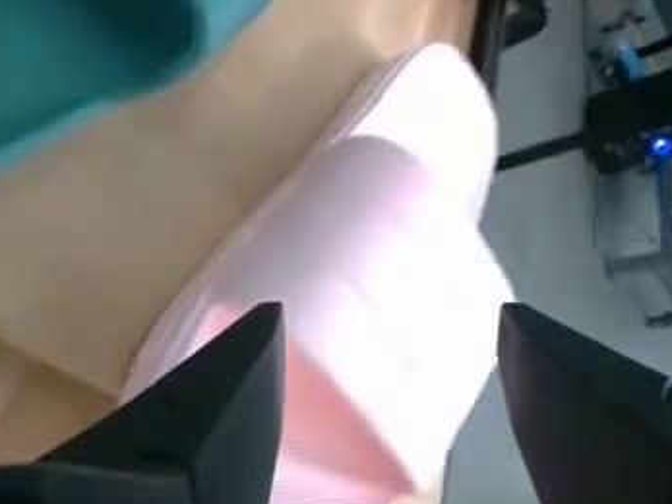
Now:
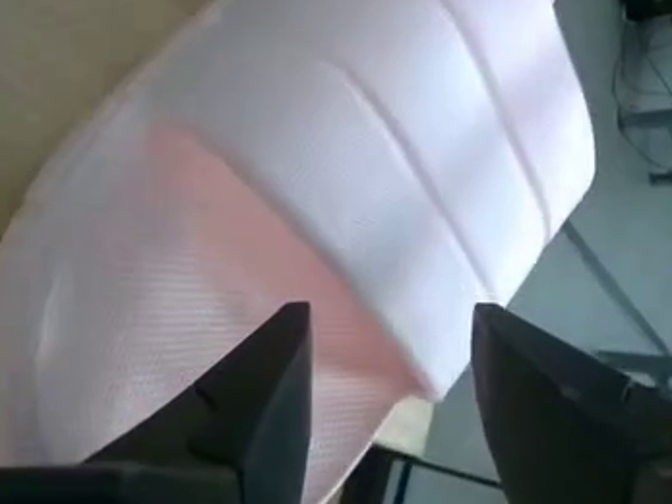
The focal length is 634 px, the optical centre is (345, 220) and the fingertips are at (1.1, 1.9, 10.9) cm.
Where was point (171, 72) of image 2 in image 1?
[227, 272]
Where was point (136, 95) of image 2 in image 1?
[208, 287]
